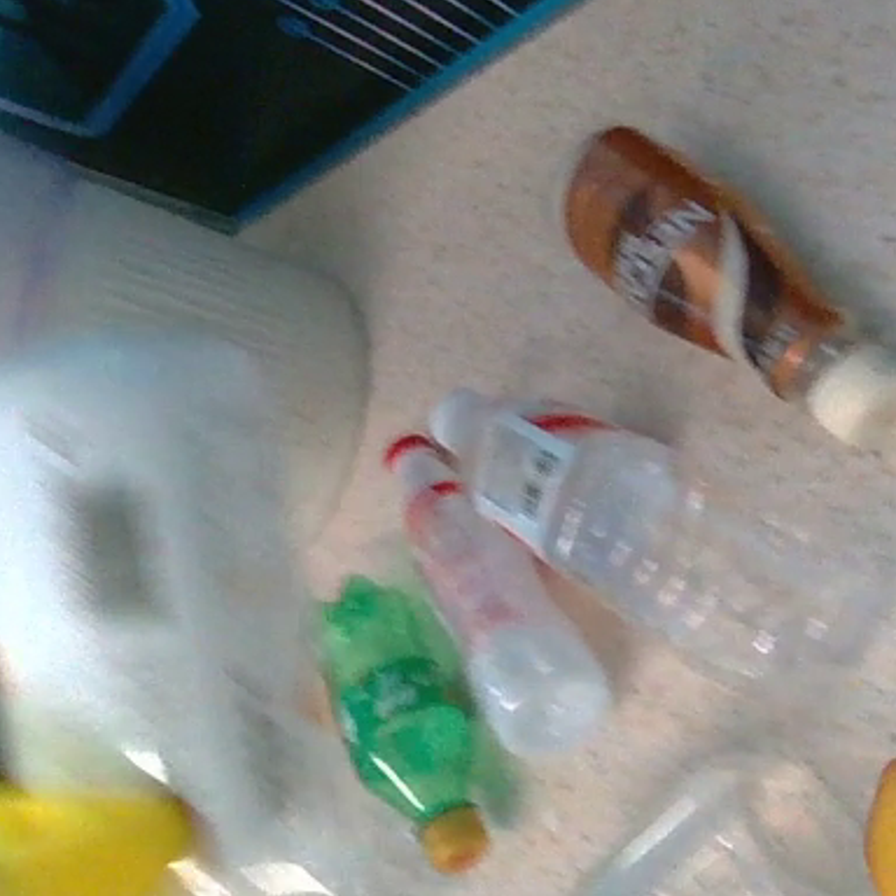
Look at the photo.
If the gripper stays where it is, which is farther from its fingertips, the white-labelled bottle located at (540,682) or the green bottle located at (393,670)?
1) the white-labelled bottle
2) the green bottle
-> 2)
As the camera sees it, how much left or right, up or down, and forward or back does the brown bottle located at (659,229) need to travel to get to the white-labelled bottle located at (540,682)?
1) left: 4.2 cm / down: 17.2 cm / forward: 1.6 cm
2) right: 4.2 cm / up: 17.2 cm / forward: 1.6 cm
3) left: 4.2 cm / up: 17.2 cm / forward: 1.6 cm
4) right: 4.2 cm / down: 17.2 cm / forward: 1.6 cm
-> 1)
